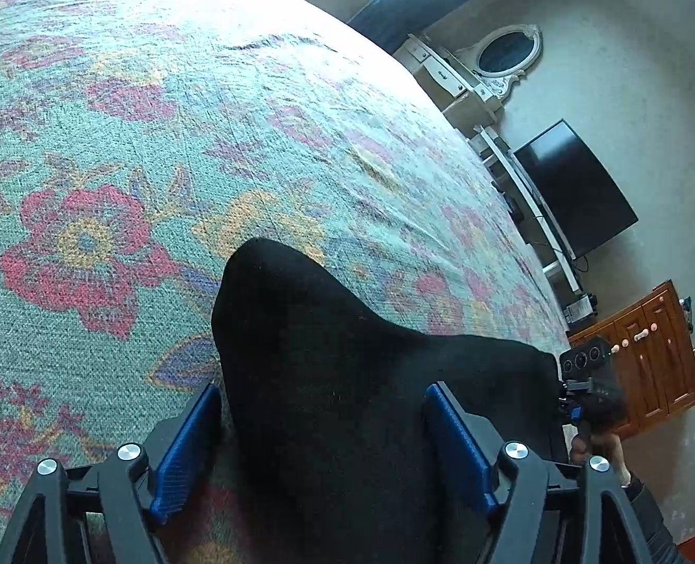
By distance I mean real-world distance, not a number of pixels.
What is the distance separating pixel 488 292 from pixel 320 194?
263 millimetres

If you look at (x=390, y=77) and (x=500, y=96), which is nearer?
(x=390, y=77)

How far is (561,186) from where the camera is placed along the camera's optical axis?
5.062 feet

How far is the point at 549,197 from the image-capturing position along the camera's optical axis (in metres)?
1.599

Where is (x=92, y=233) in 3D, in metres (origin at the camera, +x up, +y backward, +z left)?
(0.021, -0.094, 0.100)

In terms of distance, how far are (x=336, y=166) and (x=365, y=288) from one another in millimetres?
123

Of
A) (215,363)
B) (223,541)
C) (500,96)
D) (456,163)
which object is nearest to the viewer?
(223,541)

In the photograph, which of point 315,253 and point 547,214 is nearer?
point 315,253

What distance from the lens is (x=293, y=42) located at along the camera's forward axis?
0.412 metres

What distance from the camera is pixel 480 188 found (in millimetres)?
718

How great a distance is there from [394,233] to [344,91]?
11.21 inches

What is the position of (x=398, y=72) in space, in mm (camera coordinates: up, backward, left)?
(778, -973, -202)

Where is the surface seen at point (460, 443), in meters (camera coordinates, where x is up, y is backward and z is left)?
(-0.050, -0.086, -0.037)

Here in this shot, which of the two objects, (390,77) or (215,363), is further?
(390,77)

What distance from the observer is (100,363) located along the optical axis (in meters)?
0.077

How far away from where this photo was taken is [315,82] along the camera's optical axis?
35.9 centimetres

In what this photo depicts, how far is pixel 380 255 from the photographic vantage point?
227mm

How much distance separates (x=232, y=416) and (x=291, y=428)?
0.023m

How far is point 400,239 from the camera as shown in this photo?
0.867 ft

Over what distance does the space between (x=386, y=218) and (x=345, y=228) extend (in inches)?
2.66

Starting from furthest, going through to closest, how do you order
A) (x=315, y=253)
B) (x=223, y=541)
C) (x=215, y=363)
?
(x=315, y=253), (x=215, y=363), (x=223, y=541)

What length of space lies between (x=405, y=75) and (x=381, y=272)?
122.0 cm

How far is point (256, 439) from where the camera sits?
92 millimetres
